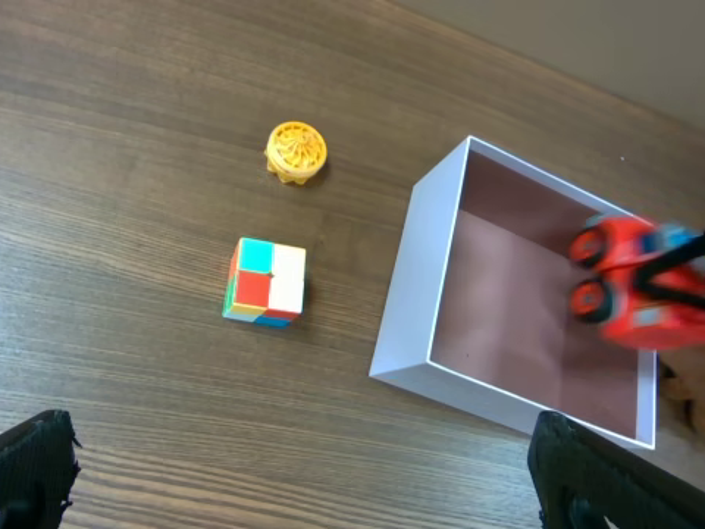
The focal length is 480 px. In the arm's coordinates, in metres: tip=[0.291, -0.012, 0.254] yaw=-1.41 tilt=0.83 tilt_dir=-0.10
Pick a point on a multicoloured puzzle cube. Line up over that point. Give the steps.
Multicoloured puzzle cube: pixel (266, 269)
Spot straight below the gripper: (196, 433)
Gap right in the image ≈ 0.035 m
Gap up in the image ≈ 0.110 m
Image right, in the arm's axes = (cos(yaw), sin(yaw)) = (cos(-1.41), sin(-1.41)) = (0.160, -0.987)
Image up, in the arm's axes = (-sin(yaw), cos(yaw)) = (0.987, 0.160)
Move = gap right * image right + gap up * image up = 0.035 * (0.160, -0.987) + 0.110 * (0.987, 0.160) = (0.114, -0.017) m
New position = tip + move = (0.291, -0.012) + (0.114, -0.017) = (0.405, -0.029) m
Distance to move = sqrt(0.114^2 + (-0.017)^2) = 0.115 m
Lined up already (within 0.02 m)? 0.115 >= 0.02, so no
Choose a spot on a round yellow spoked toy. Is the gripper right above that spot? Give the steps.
Round yellow spoked toy: pixel (295, 152)
Spot straight below the gripper: (196, 433)
Gap right in the image ≈ 0.061 m
Gap up in the image ≈ 0.227 m
Image right, in the arm's axes = (cos(yaw), sin(yaw)) = (cos(-1.41), sin(-1.41)) = (0.160, -0.987)
Image up, in the arm's axes = (-sin(yaw), cos(yaw)) = (0.987, 0.160)
Move = gap right * image right + gap up * image up = 0.061 * (0.160, -0.987) + 0.227 * (0.987, 0.160) = (0.234, -0.024) m
New position = tip + move = (0.291, -0.012) + (0.234, -0.024) = (0.525, -0.036) m
Distance to move = sqrt(0.234^2 + (-0.024)^2) = 0.235 m
Lined up (within 0.02 m)? 0.235 >= 0.02, so no
